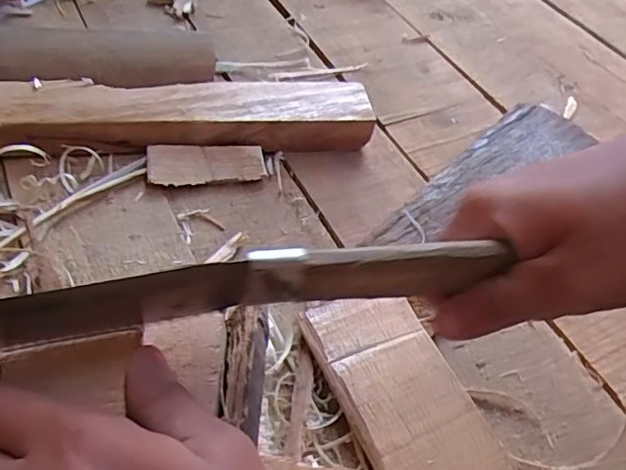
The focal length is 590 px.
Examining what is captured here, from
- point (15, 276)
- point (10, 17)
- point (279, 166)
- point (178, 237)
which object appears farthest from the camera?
point (10, 17)

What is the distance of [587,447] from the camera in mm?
305

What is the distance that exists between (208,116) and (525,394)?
0.264 meters

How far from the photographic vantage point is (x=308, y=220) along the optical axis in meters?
0.389

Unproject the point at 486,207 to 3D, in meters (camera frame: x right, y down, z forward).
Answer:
(0.065, -0.010, 0.221)

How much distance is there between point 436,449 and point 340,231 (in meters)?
0.153

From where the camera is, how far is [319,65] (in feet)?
1.666

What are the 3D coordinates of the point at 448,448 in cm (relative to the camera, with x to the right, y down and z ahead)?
(6.4, 10.1, 27.9)

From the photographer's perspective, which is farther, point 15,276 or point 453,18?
point 453,18

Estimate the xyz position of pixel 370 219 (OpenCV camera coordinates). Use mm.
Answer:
(38, -10, 393)

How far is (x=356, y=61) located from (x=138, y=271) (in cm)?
28.3

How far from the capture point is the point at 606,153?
0.211m

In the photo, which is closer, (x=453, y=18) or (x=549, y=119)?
(x=549, y=119)

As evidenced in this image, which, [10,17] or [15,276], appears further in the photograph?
[10,17]

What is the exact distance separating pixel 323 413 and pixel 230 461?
136 millimetres

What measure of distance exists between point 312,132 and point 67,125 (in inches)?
6.55

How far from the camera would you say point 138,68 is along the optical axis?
0.448m

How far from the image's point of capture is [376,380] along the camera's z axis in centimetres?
29.4

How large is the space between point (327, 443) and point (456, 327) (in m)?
0.100

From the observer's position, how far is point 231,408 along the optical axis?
0.686 feet

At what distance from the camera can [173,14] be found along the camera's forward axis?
550mm

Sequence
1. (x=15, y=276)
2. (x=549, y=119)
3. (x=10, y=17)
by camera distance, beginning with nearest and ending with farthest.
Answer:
(x=15, y=276), (x=549, y=119), (x=10, y=17)

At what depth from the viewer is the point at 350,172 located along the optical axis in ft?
1.398
